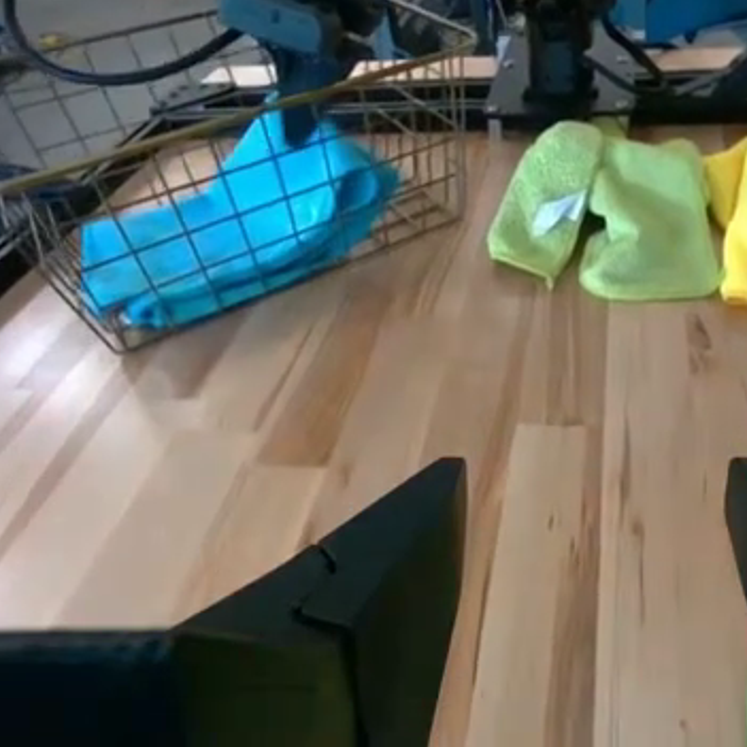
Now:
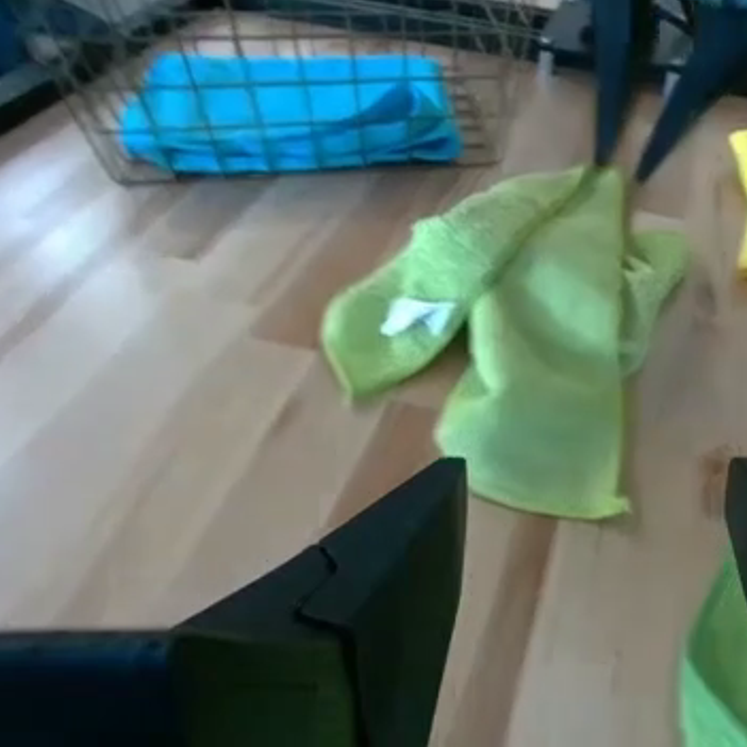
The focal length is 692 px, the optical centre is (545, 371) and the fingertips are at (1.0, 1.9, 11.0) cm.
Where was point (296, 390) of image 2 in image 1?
[313, 509]
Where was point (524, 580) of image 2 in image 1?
[578, 659]
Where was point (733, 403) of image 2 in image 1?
[745, 436]
